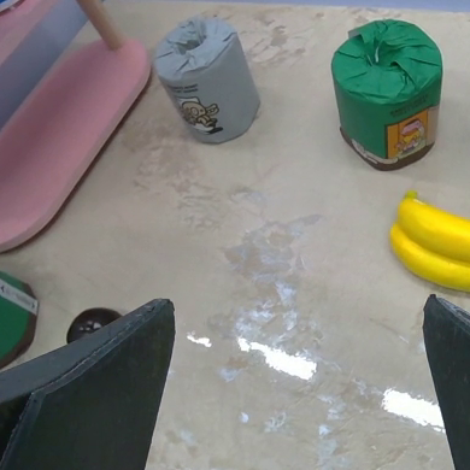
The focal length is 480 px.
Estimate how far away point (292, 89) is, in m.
0.648
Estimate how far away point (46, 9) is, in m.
0.542
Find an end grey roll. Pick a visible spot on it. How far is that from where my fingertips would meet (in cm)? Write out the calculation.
Where the fingertips would meet: at (296, 308), depth ≈ 14.9 cm
End grey roll: at (201, 65), depth ≈ 53.0 cm
Ahead = object depth − fingertip depth = 53.0 − 14.9 = 38.1 cm
Right of the fingertips ≈ -11.0 cm
Down from the fingertips ≈ -22.6 cm
Distance = √(ahead² + right² + down²) = √(38.1² + (-11.0)² + (-22.6)²) = 45.6 cm
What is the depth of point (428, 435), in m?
0.406
